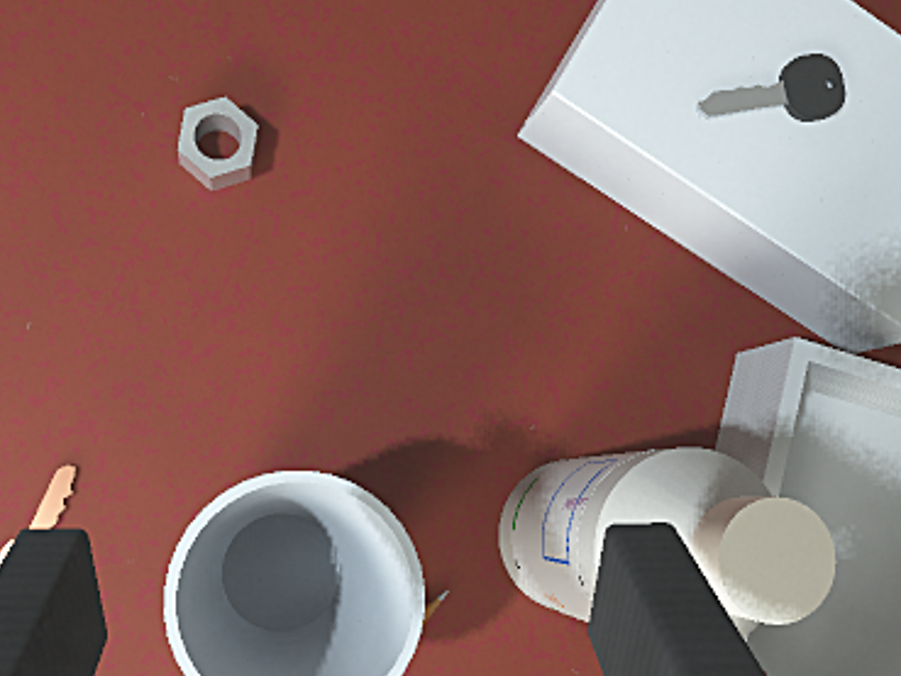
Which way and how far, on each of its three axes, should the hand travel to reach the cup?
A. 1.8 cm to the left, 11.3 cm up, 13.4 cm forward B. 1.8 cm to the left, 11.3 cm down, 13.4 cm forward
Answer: B
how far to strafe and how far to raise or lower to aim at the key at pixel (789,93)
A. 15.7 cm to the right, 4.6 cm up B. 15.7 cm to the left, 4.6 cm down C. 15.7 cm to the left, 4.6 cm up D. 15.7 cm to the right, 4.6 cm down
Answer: A
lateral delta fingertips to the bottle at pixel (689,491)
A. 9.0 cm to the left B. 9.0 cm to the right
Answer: B
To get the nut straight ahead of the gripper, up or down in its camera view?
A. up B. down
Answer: A
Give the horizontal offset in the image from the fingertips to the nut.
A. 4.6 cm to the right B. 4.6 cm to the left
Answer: B
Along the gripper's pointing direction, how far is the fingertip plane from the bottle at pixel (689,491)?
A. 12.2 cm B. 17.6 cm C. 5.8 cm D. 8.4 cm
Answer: D
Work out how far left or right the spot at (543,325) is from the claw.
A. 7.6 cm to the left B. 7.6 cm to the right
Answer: B
